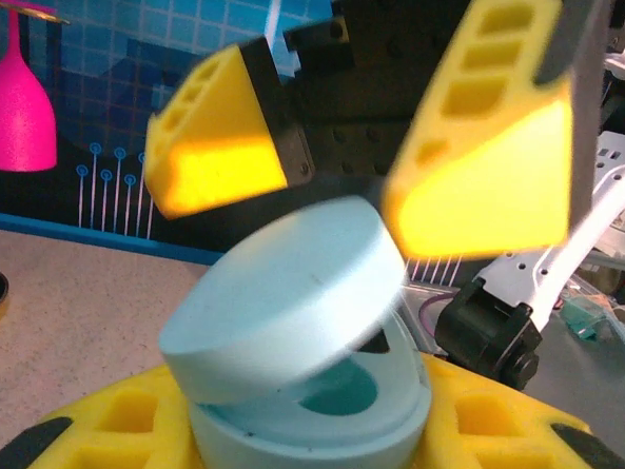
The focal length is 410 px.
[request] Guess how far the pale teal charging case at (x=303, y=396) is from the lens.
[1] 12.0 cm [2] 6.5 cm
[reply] 2
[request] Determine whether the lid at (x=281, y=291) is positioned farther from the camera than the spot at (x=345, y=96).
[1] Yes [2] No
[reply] 2
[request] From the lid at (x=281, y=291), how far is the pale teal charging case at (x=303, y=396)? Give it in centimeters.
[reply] 1.8 cm
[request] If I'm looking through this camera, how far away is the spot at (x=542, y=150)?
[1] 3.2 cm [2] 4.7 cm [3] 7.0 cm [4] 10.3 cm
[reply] 3
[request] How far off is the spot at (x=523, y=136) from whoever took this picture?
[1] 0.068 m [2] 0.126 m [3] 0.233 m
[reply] 1
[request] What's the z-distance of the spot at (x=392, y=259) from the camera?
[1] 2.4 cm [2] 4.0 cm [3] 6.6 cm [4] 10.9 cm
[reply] 3
